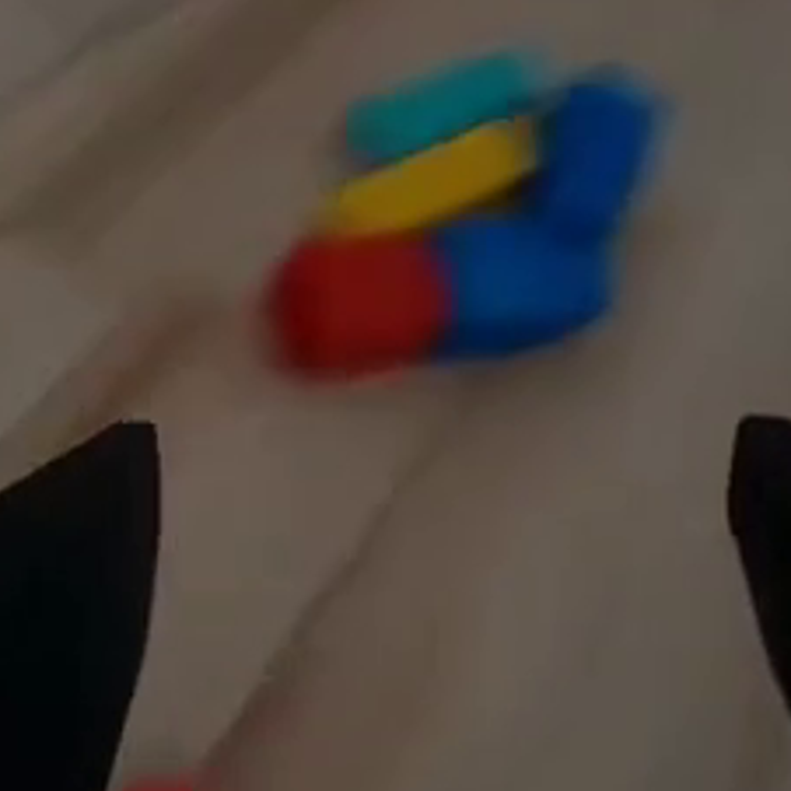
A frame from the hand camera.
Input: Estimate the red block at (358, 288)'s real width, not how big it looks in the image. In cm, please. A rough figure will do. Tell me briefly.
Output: It measures about 5 cm.
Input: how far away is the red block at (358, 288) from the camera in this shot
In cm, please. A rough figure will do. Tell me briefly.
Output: Depth: 32 cm.
